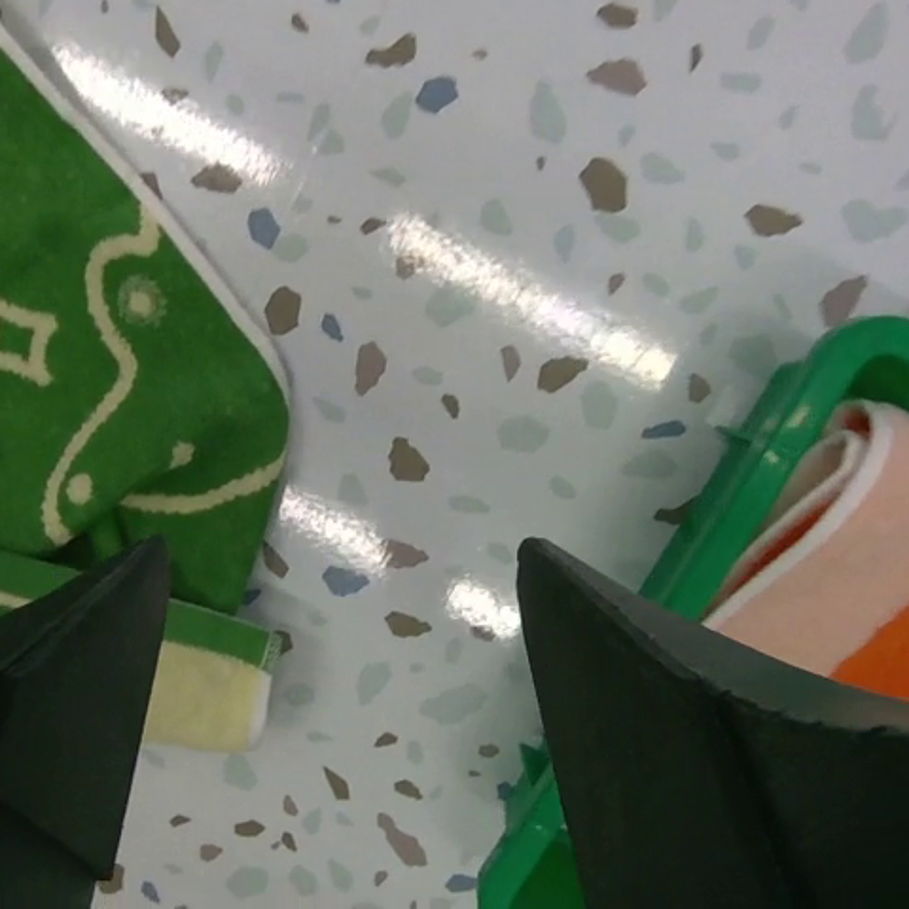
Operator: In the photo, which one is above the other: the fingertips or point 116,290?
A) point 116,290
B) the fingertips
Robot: A
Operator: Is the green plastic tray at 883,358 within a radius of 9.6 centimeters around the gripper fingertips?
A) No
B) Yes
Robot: A
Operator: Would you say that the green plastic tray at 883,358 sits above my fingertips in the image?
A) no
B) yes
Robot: B
